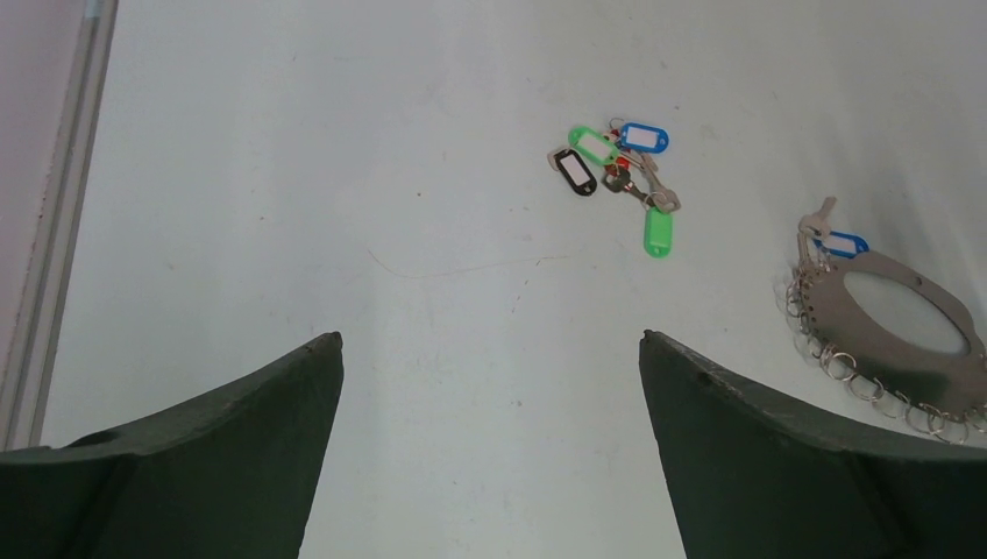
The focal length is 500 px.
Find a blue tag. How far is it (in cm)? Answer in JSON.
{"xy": [844, 245], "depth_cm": 44.2}
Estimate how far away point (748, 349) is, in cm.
40.4
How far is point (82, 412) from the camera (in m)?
0.352
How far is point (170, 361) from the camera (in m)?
0.368
